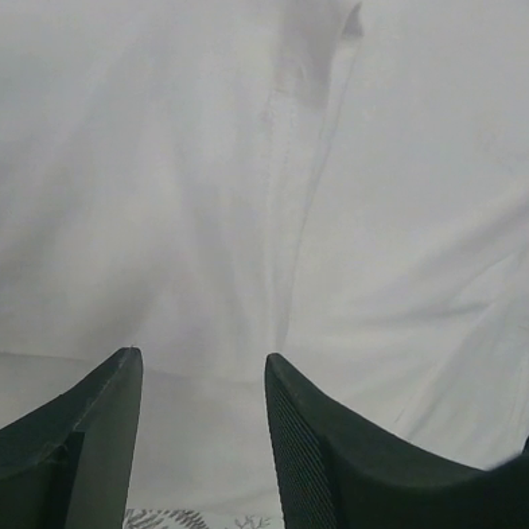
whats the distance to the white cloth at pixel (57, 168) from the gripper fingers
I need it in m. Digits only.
0.086

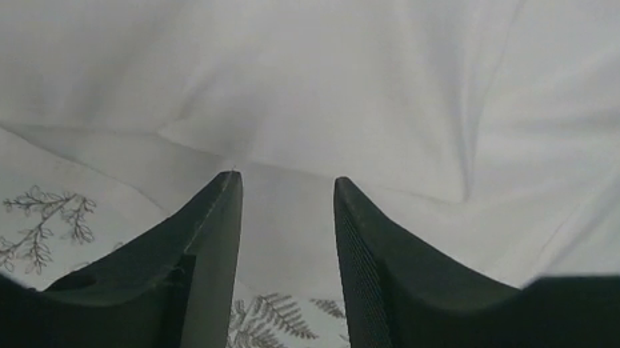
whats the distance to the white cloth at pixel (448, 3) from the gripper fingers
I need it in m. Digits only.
0.100

